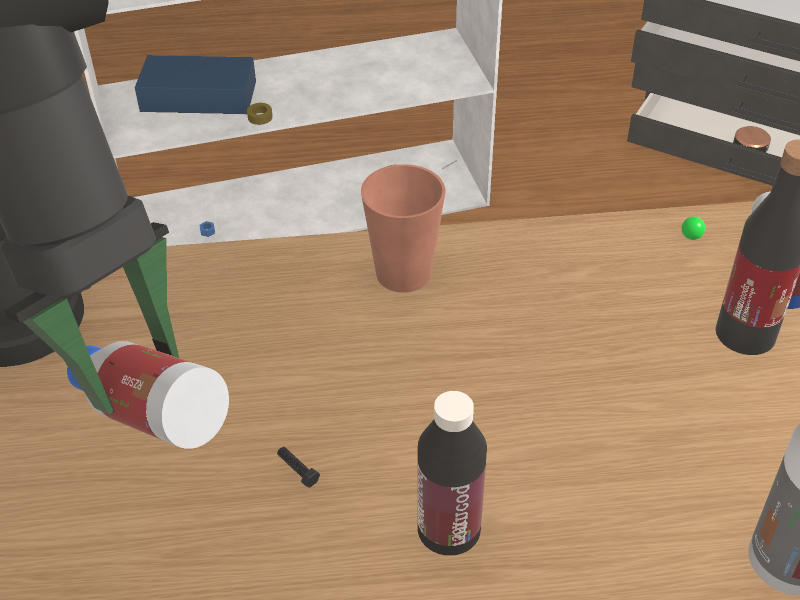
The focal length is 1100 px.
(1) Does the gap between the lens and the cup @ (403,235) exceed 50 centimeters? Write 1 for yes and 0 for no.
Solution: 1
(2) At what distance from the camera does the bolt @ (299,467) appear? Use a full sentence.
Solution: The bolt @ (299,467) has a depth from the camera of 98.4 centimeters.
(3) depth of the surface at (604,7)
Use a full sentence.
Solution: The camera depth at the surface at (604,7) is 319.8 centimeters.
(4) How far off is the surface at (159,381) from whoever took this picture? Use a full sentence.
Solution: The range from the camera to the surface at (159,381) is 63.4 centimeters.
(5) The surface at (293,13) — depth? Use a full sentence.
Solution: The distance from the camera to the surface at (293,13) is 319.0 centimeters.
